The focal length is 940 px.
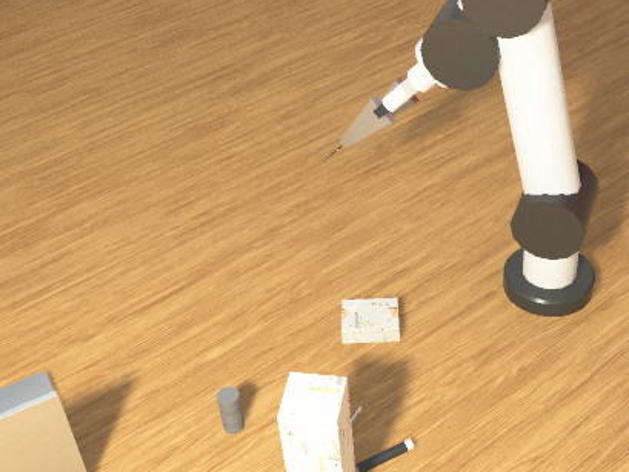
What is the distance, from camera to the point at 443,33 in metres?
1.239

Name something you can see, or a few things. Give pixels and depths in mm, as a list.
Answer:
- box (369,320): 1446 mm
- cylinder (231,409): 1308 mm
- marker (383,457): 1272 mm

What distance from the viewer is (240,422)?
4.374 ft

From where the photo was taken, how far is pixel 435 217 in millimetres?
1666

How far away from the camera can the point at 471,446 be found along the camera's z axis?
4.224ft

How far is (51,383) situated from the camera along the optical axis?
4.689ft

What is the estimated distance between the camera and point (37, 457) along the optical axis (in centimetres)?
120.3

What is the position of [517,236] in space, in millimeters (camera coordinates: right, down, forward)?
(302, 0, 1391)

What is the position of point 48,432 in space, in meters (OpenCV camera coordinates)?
(-0.324, 0.240, 1.180)

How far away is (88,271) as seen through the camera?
5.358ft

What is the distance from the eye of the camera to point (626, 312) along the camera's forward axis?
57.12 inches
